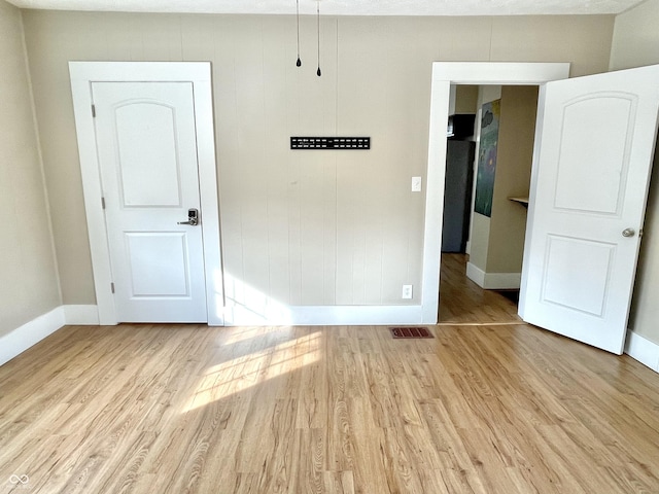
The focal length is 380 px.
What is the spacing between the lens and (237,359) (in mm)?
2771

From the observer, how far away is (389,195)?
3182 mm

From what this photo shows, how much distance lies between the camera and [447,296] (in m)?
4.09

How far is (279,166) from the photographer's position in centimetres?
312

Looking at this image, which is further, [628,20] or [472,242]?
[472,242]

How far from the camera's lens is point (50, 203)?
316 cm

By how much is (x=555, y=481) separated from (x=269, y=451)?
1326 mm

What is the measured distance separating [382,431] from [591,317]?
6.59 ft

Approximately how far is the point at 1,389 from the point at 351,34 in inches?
136

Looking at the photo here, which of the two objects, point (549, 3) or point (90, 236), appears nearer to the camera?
point (549, 3)

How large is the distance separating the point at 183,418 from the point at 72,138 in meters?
2.44

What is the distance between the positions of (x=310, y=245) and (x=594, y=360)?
7.60 ft

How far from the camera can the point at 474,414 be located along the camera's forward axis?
7.04 feet

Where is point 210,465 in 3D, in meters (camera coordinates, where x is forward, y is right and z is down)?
(1.78, -0.56, 1.03)

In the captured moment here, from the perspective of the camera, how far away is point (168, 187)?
3.13 meters

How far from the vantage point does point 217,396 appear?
2312 mm

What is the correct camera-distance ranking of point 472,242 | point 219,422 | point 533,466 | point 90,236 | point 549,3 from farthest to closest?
point 472,242
point 90,236
point 549,3
point 219,422
point 533,466

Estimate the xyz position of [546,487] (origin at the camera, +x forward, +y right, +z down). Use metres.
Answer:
(1.65, 0.95, 1.06)

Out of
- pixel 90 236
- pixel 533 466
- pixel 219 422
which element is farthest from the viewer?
pixel 90 236

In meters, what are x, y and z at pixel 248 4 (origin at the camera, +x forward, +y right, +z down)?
(2.71, -0.58, -1.75)

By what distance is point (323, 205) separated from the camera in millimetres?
3188

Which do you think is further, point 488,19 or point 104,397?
point 488,19

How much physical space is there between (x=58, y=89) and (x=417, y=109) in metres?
2.88
